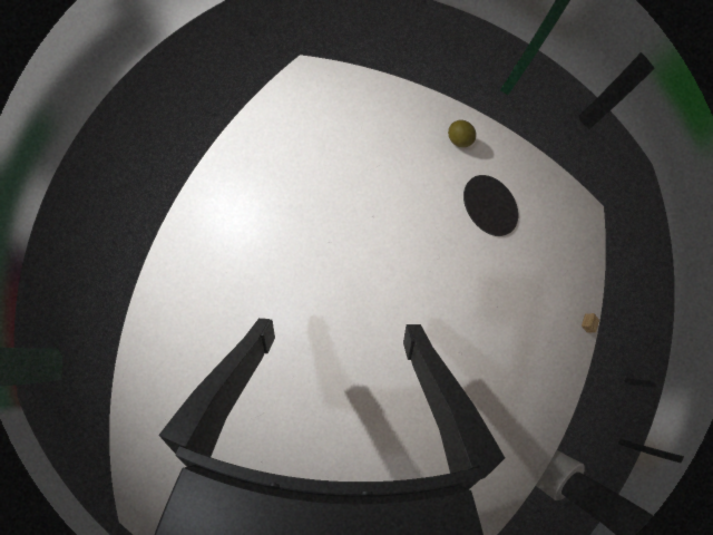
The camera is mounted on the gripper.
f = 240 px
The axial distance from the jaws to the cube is 5cm.
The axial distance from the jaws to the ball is 17cm.
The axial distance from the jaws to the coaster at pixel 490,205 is 15cm.
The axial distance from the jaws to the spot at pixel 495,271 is 11cm.
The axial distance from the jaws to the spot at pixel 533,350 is 5cm.
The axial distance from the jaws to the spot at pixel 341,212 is 14cm.
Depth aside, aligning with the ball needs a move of 16cm right and 19cm up.
